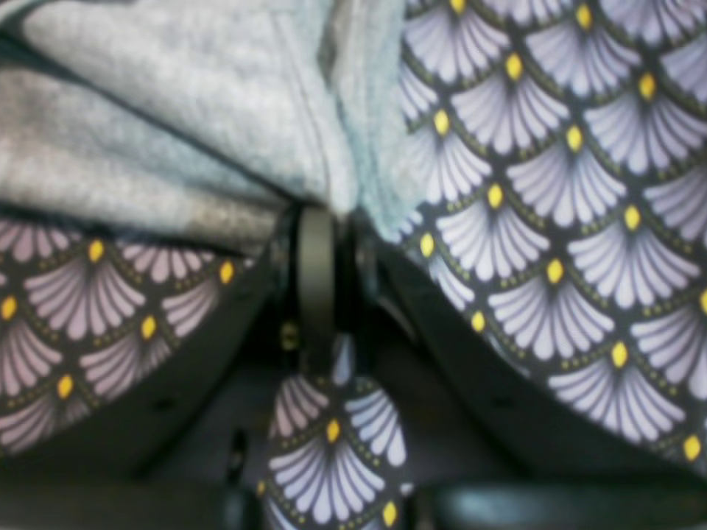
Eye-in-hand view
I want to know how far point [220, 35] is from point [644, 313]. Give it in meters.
Close to 0.141 m.
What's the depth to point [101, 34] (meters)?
About 0.098 m.
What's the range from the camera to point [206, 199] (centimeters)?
Roughly 10.7 cm from the viewpoint.
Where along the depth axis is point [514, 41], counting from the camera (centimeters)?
Its depth is about 12.7 cm.
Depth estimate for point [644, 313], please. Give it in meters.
0.120 m, roughly.
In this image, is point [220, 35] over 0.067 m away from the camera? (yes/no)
yes
